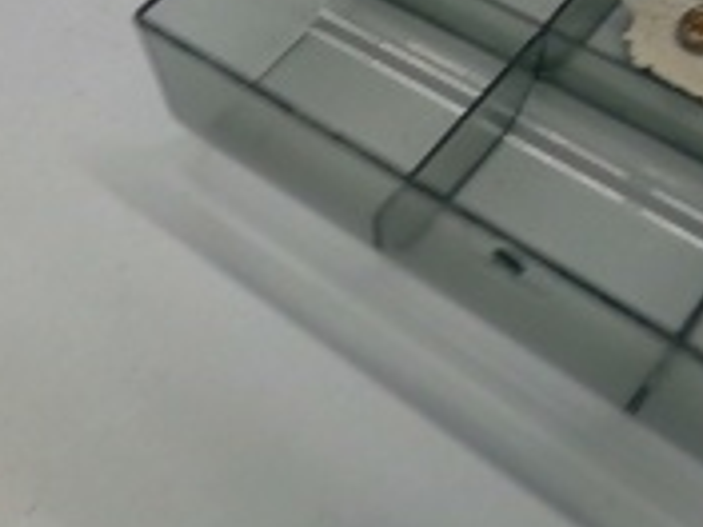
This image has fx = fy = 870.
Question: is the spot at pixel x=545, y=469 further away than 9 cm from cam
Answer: Yep

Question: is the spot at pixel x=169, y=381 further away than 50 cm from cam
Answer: Nope

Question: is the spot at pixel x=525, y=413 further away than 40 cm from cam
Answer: Nope

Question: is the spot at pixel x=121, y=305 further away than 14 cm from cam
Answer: Yep

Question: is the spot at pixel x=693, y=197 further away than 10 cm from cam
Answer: Yep

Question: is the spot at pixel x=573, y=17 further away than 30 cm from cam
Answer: Nope

